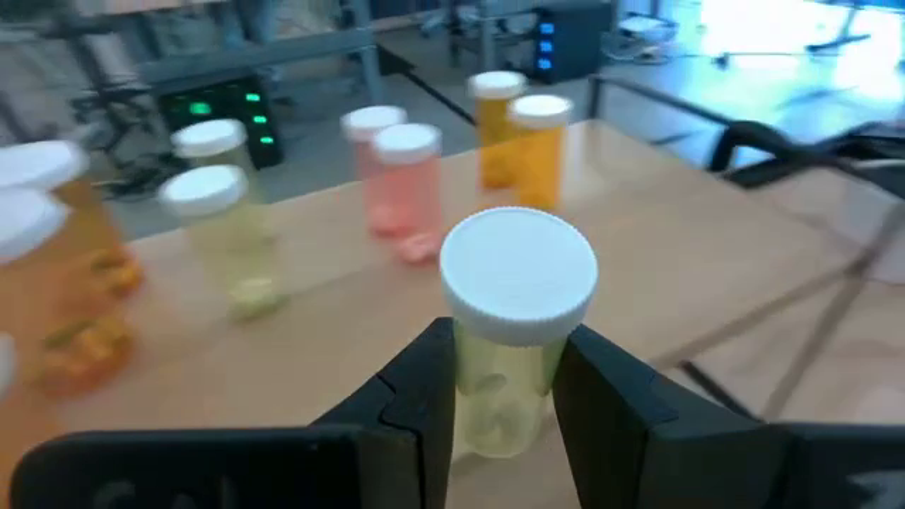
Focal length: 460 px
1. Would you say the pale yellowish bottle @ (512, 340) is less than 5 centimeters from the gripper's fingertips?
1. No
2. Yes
2
